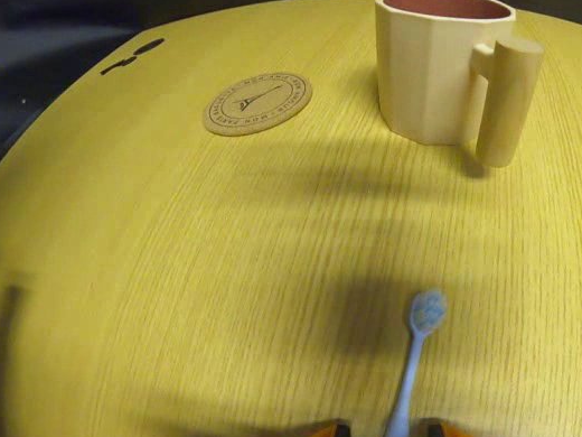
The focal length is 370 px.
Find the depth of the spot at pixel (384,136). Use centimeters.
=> 23 centimeters
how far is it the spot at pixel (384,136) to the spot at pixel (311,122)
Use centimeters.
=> 6 centimeters
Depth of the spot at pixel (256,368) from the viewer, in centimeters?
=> 16 centimeters
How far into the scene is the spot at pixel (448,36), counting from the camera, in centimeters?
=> 15 centimeters
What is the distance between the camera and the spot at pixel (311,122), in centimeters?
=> 25 centimeters
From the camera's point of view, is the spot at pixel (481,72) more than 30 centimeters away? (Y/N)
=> N
